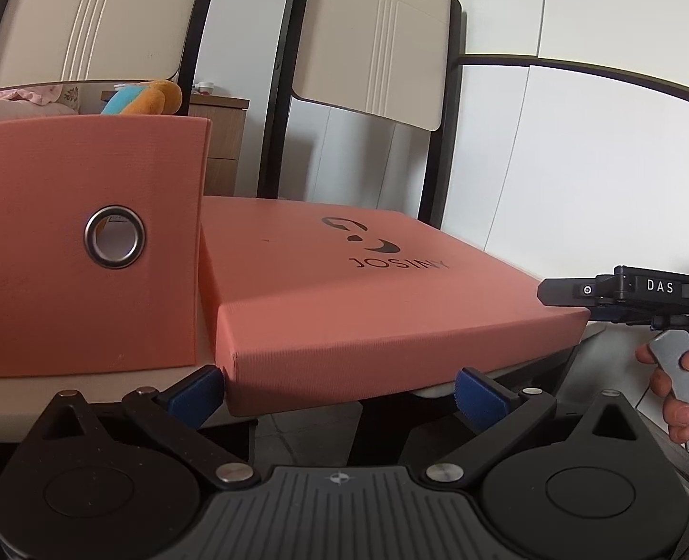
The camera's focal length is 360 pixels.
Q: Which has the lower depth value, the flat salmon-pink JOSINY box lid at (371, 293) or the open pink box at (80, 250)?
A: The open pink box
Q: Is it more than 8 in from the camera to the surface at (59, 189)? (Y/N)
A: N
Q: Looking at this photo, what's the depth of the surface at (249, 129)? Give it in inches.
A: Around 48.7 in
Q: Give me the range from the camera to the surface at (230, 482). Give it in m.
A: Around 0.056 m
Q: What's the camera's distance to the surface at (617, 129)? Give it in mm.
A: Around 351 mm
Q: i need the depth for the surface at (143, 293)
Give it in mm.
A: Around 136 mm
